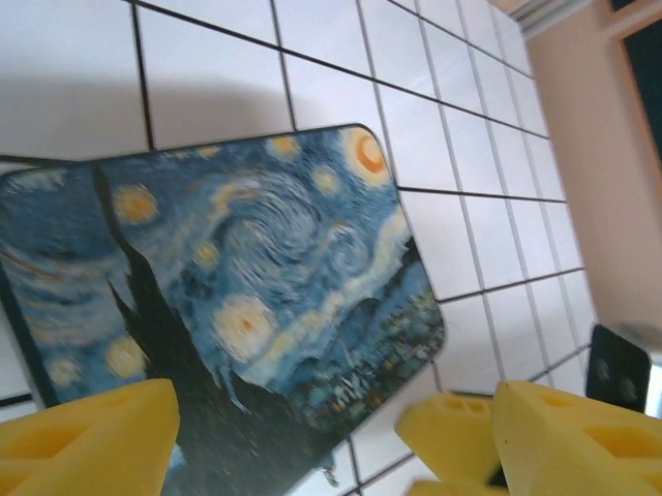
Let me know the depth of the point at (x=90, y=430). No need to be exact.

Roughly 7 centimeters from the viewpoint.

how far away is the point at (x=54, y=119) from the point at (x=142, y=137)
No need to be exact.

Looks like 4 centimeters.

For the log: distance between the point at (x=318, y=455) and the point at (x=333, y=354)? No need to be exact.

Straight line: 4 centimeters.

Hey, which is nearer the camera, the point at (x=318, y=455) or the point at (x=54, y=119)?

That would be the point at (x=318, y=455).

